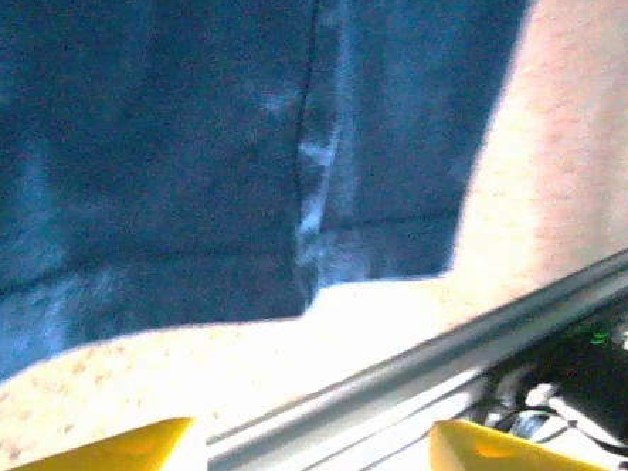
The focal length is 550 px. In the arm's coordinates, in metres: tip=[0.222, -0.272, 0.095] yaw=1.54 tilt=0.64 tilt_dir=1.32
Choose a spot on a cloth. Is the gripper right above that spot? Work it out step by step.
Cloth: pixel (138, 117)
Where the gripper would land: (128, 220)
Offset right in the picture ≈ 0.008 m
Offset up in the picture ≈ 0.028 m
Picture right, in the arm's axes = (cos(yaw), sin(yaw)) = (cos(1.54), sin(1.54)) = (0.031, 1.000)
Picture up, in the arm's axes = (-sin(yaw), cos(yaw)) = (-1.000, 0.031)
Move = offset right × picture right + offset up × picture up = 0.008 × (0.031, 1.000) + 0.028 × (-1.000, 0.031) = (-0.028, 0.009) m
Target = tip + move = (0.222, -0.272) + (-0.028, 0.009) = (0.194, -0.263) m
Distance to move = √((-0.028)² + 0.009²) = 0.029 m
Lined up (within 0.02 m)? 0.029 ≥ 0.02, so no
